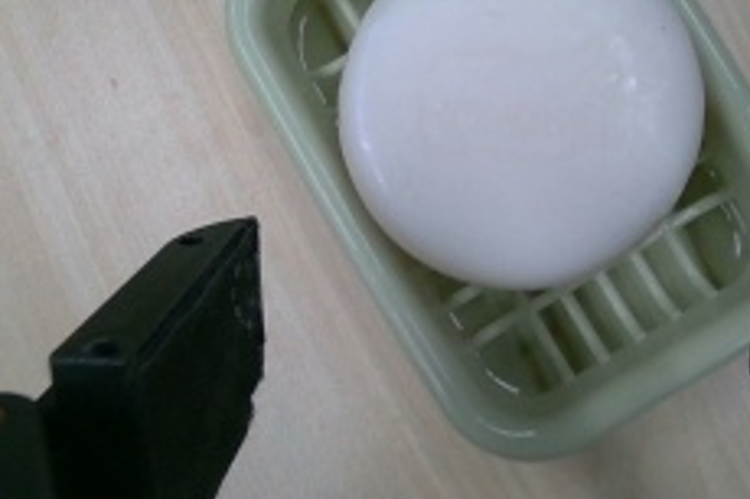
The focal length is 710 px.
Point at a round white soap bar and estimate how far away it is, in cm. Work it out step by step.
Position in the image: (523, 105)
Edge pixels: (340, 127), (701, 93)
Size in the image = √((701 - 340)² + (127 - 93)²) = 363 px
True size ≈ 6.2 cm
Depth = focal length × true size / size in the image = 710 × 6.2 / 363 = 12.1 cm
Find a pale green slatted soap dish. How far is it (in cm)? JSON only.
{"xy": [539, 409], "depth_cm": 14.6}
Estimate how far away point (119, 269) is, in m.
0.179
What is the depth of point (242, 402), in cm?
8.8
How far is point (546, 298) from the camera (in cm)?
15.8
